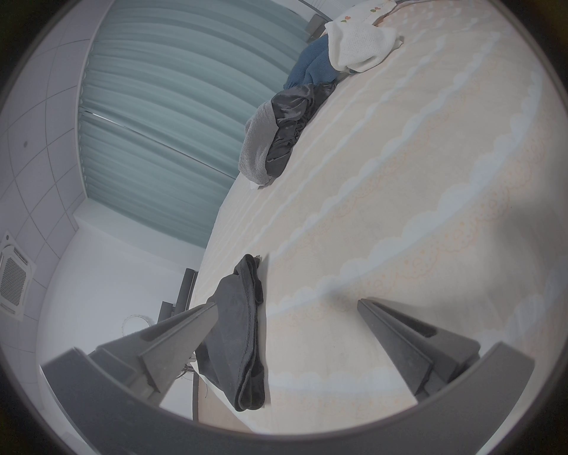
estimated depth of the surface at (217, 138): 133.8 cm
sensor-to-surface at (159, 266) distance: 203.7 cm
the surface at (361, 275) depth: 10.1 cm
